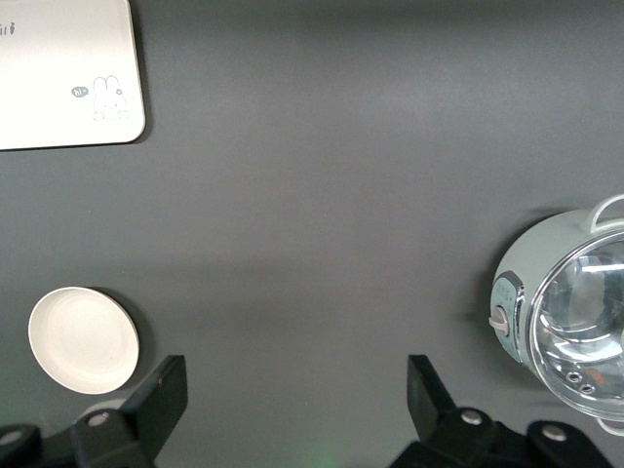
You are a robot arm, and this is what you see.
Prompt: How far from the camera would you say point (24, 320) is (cm)? No need to be exact. Format: JSON
Response: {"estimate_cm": 67}

Prompt: Distance of point (3, 292) from the lens (cm)? No need to be exact. Format: JSON
Response: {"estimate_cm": 66}

Prompt: i need the depth for point (240, 60)
(Unit: cm) No need to be exact. Format: JSON
Response: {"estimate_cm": 54}

Prompt: How far is point (574, 169) from me, looking through this camera (cm)? No need to be exact. Format: JSON
Response: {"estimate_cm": 52}

Prompt: Please report the distance between the lens and point (440, 254). (Unit: cm) No need to be exact. Format: JSON
Response: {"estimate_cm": 57}

